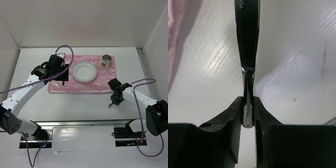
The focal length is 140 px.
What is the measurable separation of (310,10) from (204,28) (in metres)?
0.102

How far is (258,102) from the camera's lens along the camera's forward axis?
0.123 metres

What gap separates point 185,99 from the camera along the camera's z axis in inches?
7.50

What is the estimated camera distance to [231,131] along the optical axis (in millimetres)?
75

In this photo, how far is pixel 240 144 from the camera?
0.232 metres

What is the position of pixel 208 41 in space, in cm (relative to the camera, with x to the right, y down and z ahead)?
(-4.6, -4.5, 14.4)

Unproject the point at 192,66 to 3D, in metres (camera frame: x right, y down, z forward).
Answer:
(-0.070, -0.020, 0.162)

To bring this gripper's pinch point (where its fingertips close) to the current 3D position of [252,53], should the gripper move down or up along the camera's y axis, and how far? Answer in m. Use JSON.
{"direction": "up", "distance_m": 0.042}

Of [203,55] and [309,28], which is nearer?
[309,28]

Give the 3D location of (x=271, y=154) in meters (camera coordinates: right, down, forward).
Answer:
(0.004, 0.016, 0.031)

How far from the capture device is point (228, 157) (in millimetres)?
69

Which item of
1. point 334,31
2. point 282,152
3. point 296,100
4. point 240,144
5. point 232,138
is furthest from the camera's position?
point 240,144

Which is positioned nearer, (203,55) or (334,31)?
(334,31)

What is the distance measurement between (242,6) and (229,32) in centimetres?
5.3

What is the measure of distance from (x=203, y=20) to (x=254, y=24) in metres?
0.068

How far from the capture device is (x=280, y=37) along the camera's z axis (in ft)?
0.443

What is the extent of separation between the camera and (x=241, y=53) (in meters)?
0.106

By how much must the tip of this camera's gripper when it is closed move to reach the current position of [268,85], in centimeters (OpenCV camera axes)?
(2.4, -1.6, 1.6)

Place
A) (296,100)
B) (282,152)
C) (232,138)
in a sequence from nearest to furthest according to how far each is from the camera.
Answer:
(282,152) → (232,138) → (296,100)

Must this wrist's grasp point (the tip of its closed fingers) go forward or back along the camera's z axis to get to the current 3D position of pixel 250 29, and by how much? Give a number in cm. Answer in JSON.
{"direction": "back", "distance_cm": 5.4}

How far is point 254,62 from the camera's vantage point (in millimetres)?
111

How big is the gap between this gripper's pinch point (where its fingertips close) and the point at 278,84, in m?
0.042

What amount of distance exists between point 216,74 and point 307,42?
10.6 centimetres

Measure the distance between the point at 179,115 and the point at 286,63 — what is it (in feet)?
0.572

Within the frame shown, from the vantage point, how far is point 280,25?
0.424 ft

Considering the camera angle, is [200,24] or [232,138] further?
[200,24]
